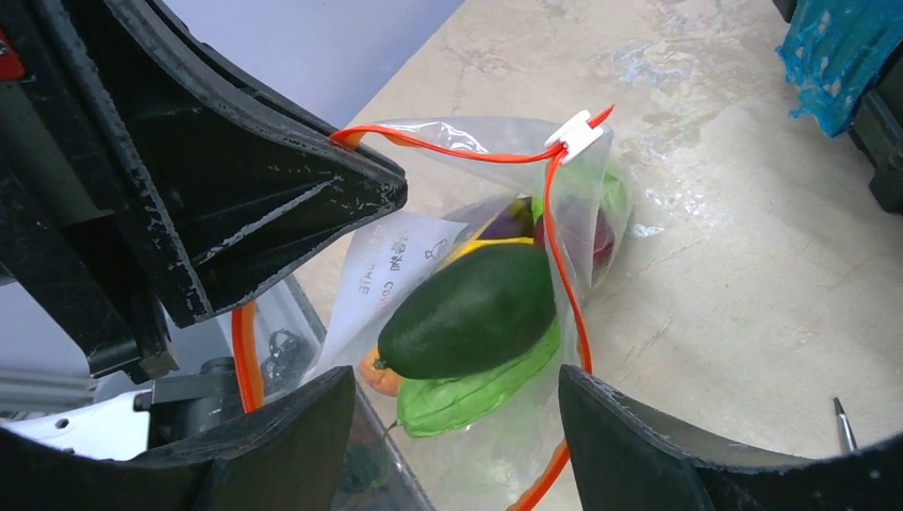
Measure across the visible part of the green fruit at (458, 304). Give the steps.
Actual size: about 5.5 cm
Edges: (441, 270), (490, 368)
Size in the image = sqrt((490 - 441)^2 + (368 - 270)^2) = 110 px
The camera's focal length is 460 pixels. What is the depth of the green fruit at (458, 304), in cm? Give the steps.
Distance from the camera = focal length * actual size / size in the image = 460 * 5.5 / 110 = 23.0 cm
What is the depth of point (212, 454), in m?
0.072
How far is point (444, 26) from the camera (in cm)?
50.6
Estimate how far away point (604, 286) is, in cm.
33.8
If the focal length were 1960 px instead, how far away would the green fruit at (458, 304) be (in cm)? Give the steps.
Distance from the camera = focal length * actual size / size in the image = 1960 * 5.5 / 110 = 98.0 cm
